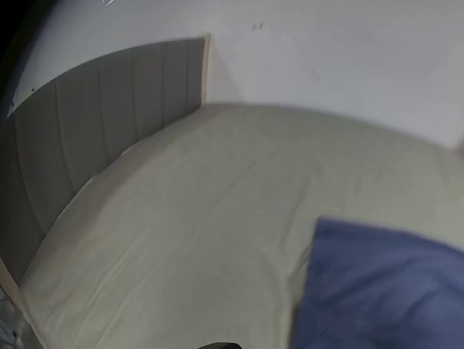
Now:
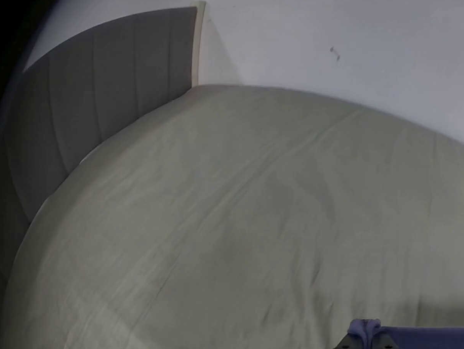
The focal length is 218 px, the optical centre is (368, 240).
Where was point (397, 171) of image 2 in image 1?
[363, 152]
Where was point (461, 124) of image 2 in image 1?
[418, 122]
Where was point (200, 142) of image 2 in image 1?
[232, 138]
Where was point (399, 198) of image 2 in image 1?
[363, 164]
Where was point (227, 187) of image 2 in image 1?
[260, 159]
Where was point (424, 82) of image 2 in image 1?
[385, 92]
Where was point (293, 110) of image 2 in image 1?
[290, 120]
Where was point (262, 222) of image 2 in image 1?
[284, 173]
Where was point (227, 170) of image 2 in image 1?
[257, 152]
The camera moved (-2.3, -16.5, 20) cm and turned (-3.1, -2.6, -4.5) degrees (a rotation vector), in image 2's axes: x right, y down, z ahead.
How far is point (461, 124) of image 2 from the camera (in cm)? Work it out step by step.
Same point in image 1: (418, 122)
Lens distortion: too large to triangulate
Depth by eye ~ 75.0 cm
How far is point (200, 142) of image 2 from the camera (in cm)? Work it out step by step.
Same point in image 1: (232, 138)
Lens distortion: too large to triangulate
Depth by eye ~ 31.9 cm
